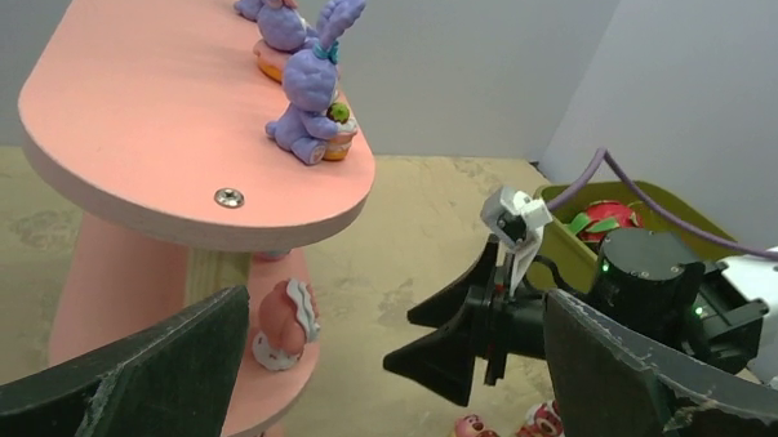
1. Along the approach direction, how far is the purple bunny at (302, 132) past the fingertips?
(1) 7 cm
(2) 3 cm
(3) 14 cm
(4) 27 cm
3
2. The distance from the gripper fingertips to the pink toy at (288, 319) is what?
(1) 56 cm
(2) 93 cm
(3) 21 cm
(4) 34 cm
3
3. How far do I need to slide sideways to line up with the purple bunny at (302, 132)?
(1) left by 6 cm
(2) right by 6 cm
1
